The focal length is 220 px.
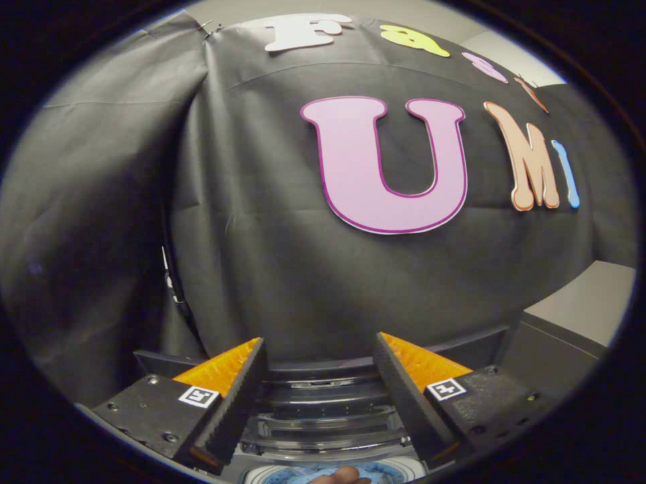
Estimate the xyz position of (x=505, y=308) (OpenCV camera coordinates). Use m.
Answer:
(0.426, 0.172, 0.356)

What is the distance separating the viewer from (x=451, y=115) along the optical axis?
11.53 inches

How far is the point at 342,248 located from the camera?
0.361m

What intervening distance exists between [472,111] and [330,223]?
41.3 cm

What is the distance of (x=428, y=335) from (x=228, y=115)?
25.09 inches

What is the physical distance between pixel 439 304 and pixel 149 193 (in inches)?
21.11

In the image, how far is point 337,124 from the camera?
32.7cm

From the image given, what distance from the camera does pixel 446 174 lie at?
32.4 centimetres

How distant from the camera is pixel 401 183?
0.339 meters

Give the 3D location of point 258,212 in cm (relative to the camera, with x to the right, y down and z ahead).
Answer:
(-10.8, -5.7, 35.8)

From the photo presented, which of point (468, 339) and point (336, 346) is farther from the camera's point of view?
point (336, 346)

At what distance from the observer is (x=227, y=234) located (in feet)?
1.126

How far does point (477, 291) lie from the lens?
13.98 inches

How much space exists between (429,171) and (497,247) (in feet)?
0.742

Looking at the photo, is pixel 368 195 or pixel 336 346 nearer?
pixel 368 195

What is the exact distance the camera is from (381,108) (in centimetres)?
31.2
